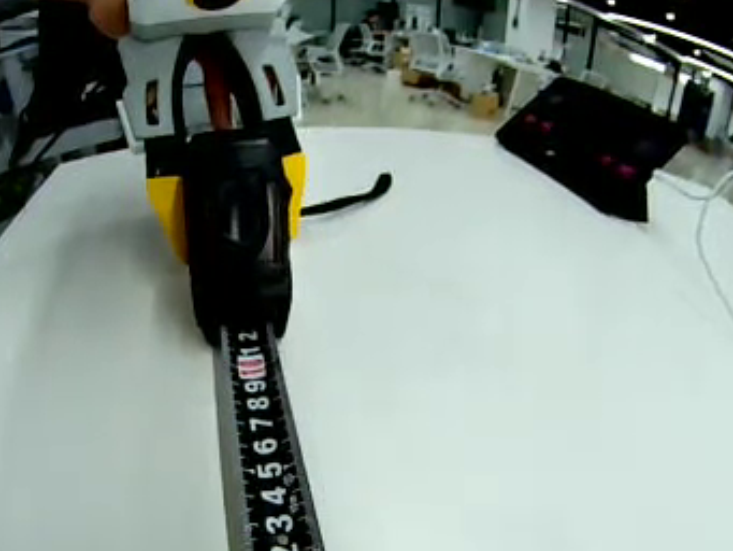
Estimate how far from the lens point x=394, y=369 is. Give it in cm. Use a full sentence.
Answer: The range from the camera to point x=394, y=369 is 19.9 centimetres.
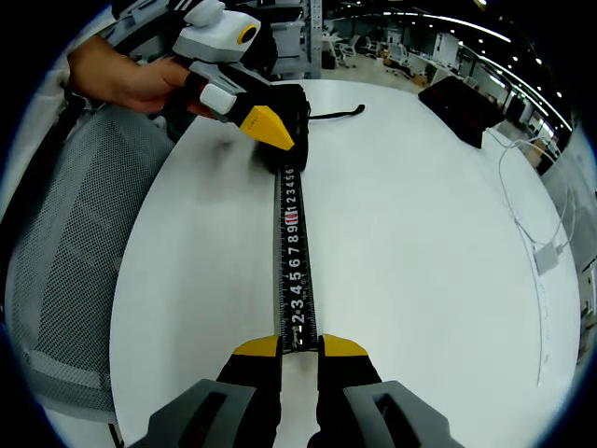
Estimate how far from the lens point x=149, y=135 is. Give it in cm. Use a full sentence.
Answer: The range from the camera to point x=149, y=135 is 22.3 centimetres.
